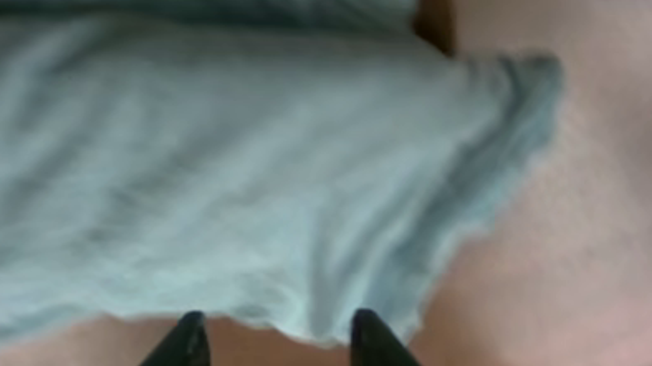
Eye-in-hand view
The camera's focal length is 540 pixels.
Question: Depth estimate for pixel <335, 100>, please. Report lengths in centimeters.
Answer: 19 cm

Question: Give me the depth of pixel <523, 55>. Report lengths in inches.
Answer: 9 in

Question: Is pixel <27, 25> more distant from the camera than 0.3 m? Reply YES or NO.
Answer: NO

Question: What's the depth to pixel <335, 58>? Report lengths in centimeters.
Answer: 19 cm

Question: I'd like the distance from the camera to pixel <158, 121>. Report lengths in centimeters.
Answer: 18 cm

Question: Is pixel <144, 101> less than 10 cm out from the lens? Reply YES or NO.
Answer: NO

